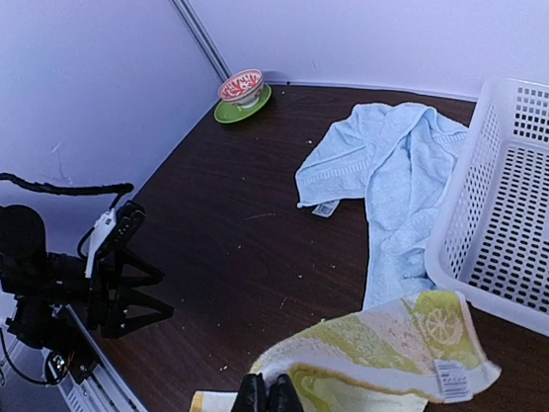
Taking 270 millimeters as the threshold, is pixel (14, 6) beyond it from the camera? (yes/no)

Yes

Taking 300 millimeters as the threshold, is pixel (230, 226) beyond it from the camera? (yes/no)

Yes

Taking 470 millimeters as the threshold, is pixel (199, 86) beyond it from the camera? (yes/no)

Yes

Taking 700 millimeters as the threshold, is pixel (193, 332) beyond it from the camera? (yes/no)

No

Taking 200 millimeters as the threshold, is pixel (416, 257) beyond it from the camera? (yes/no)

Yes

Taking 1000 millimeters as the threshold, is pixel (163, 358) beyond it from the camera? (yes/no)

No

